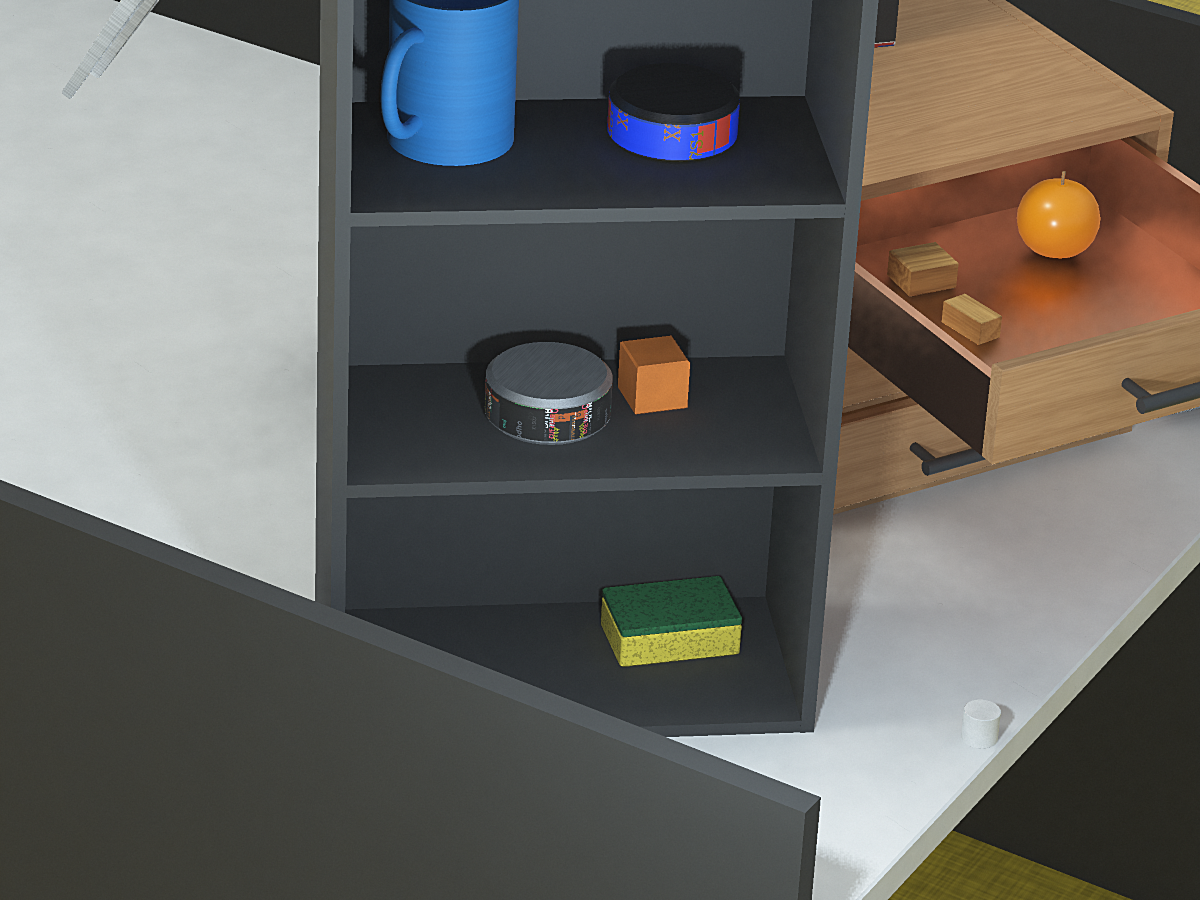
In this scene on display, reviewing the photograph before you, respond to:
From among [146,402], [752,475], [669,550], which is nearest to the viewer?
[752,475]

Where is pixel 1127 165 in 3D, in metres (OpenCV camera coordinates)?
(0.396, -0.213, 2.990)

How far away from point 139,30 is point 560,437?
114.9 cm

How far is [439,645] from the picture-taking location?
279.8cm

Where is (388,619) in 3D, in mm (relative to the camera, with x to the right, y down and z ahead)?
(-150, 120, 2824)

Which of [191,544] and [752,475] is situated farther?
[191,544]

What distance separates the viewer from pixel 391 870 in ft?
8.669

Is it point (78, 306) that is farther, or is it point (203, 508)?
point (78, 306)

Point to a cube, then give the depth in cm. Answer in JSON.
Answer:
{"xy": [653, 374], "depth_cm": 267.6}

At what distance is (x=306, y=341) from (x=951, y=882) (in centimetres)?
93.0

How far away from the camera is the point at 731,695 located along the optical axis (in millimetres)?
2761

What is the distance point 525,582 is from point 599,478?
241 millimetres

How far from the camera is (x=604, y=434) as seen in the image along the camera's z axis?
266.5cm

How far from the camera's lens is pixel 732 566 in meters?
2.854

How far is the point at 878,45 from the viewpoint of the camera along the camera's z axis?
304.3 cm

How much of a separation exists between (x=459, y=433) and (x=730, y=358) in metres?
0.217

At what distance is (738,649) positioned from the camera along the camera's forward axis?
110.28 inches

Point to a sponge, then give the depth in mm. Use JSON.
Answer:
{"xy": [671, 621], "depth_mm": 2780}

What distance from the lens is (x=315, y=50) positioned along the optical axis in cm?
380.6
